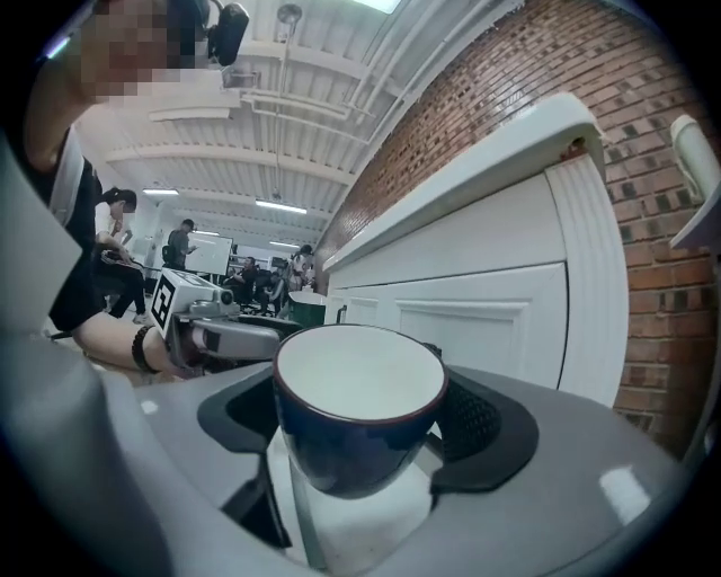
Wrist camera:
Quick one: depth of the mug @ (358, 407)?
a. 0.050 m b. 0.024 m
a. 0.050 m
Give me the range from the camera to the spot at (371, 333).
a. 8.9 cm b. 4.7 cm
a. 8.9 cm
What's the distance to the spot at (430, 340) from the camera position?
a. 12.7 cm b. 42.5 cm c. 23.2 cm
c. 23.2 cm
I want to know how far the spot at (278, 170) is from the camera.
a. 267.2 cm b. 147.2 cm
a. 267.2 cm
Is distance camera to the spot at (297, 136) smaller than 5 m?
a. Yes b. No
a. Yes
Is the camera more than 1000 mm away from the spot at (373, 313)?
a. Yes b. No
b. No
